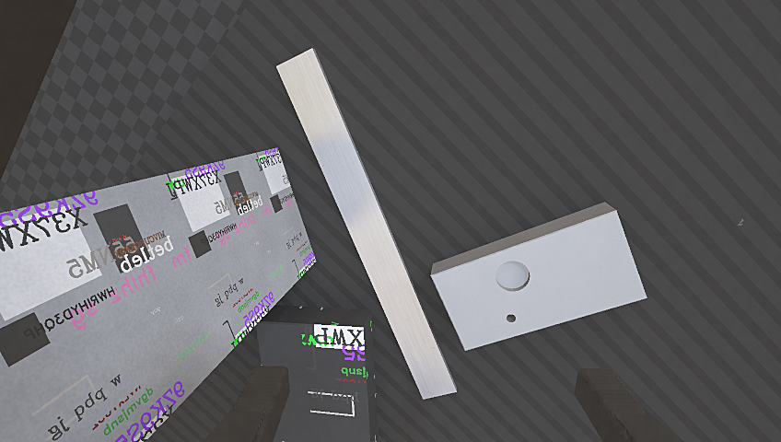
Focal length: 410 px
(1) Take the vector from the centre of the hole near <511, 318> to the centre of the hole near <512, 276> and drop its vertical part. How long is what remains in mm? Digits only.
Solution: 21
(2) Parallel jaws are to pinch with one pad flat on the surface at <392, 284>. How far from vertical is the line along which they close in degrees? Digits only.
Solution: 0
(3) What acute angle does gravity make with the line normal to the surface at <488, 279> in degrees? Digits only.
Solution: 0
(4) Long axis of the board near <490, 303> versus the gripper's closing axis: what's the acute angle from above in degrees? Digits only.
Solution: 25
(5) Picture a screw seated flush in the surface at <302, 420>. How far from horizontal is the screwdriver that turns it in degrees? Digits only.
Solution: 90
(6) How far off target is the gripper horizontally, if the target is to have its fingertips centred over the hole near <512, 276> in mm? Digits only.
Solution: 31
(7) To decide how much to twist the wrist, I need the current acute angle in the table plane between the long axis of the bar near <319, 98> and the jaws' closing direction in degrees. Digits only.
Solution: 67
